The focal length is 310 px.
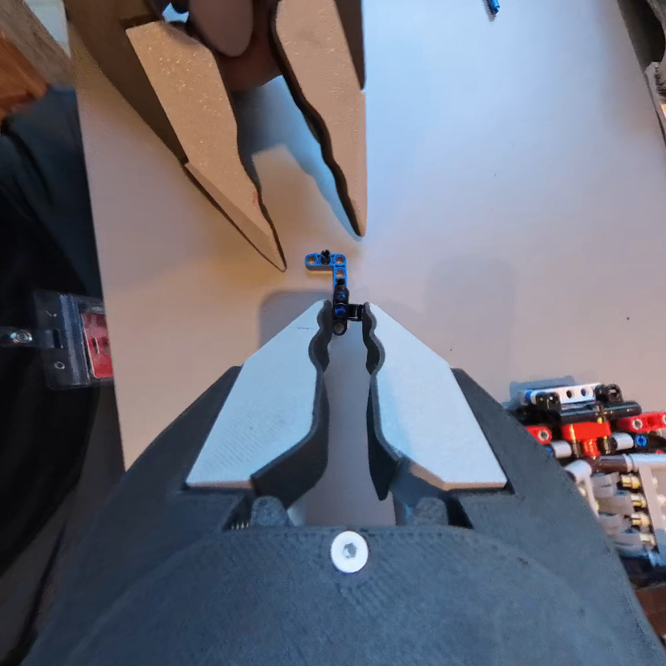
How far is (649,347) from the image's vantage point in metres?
0.178

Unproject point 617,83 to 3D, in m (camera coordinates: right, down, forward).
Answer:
(0.199, -0.174, 0.211)

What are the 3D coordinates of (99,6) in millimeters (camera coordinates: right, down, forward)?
(-75, -105, 106)

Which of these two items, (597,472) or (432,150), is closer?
(597,472)

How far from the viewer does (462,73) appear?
21.0 cm

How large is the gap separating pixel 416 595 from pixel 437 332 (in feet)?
0.486

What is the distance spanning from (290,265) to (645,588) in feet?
0.682

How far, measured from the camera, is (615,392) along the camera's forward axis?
148 mm

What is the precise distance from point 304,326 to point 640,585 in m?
0.160

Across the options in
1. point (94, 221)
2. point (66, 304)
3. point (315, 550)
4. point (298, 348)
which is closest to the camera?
point (315, 550)

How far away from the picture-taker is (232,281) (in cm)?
18.2

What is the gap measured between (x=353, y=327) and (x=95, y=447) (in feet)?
0.731

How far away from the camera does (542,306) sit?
0.182 metres

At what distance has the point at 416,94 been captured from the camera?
0.207 meters

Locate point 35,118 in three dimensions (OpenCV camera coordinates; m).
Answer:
(-0.280, -0.202, 0.313)

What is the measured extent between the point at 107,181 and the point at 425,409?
22.0 centimetres

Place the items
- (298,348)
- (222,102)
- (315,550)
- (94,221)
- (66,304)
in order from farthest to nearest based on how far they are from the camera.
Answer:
1. (66,304)
2. (94,221)
3. (222,102)
4. (298,348)
5. (315,550)

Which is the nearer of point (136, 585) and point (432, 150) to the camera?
point (136, 585)

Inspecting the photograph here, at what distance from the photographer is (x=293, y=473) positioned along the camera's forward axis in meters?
0.068

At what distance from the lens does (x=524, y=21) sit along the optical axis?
21.9cm

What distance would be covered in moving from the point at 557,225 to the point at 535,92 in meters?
0.098

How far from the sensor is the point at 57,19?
41.71 inches

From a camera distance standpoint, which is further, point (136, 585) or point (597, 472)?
point (597, 472)
